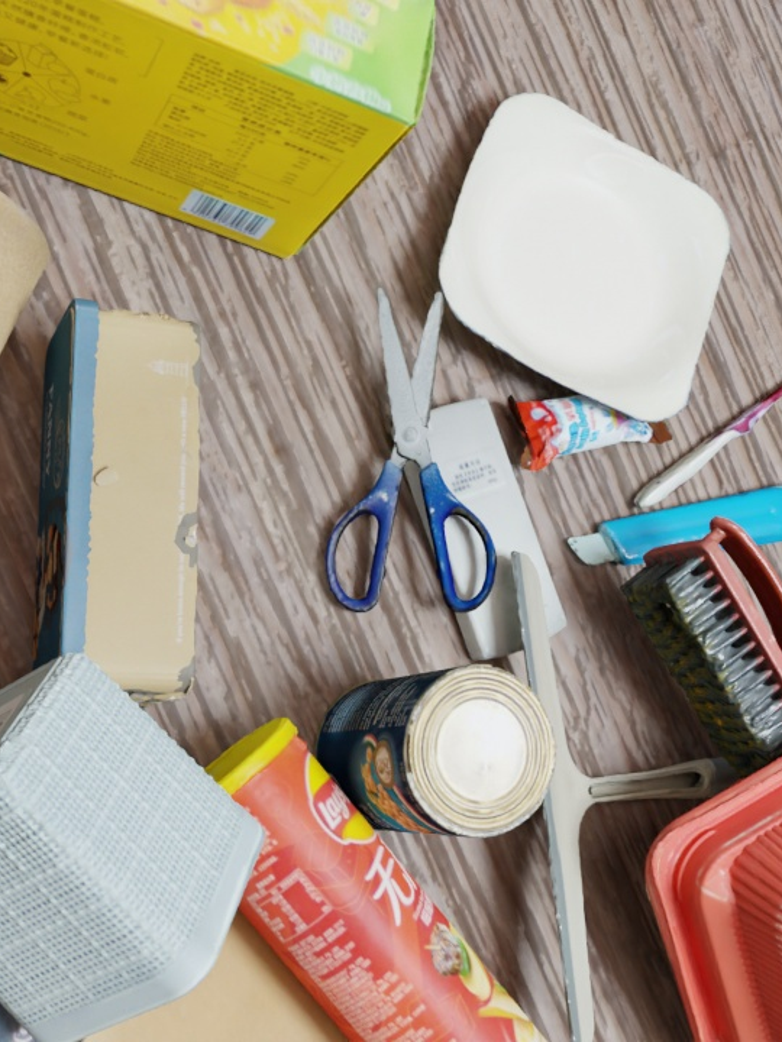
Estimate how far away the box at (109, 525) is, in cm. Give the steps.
Edge pixels: (129, 310), (121, 687)
Real size ~ 16.5 cm
Size in pixels = sqrt((129 - 121)**2 + (687 - 310)**2) = 377 px
Focal length ~ 1330 px
Depth = focal length * real size / size in pixels = 1330 * 16.5 / 377 = 58.2 cm
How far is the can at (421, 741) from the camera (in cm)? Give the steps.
Edge pixels: (317, 750), (555, 750)
Real size ~ 11.1 cm
Size in pixels = 555 - 317 = 238 px
Depth = focal length * real size / size in pixels = 1330 * 11.1 / 238 = 62.0 cm
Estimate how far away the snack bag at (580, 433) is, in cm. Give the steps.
Edge pixels: (520, 463), (671, 433)
Real size ~ 8.6 cm
Size in pixels = sqrt((671 - 520)**2 + (463 - 433)**2) = 154 px
Depth = focal length * real size / size in pixels = 1330 * 8.6 / 154 = 74.3 cm
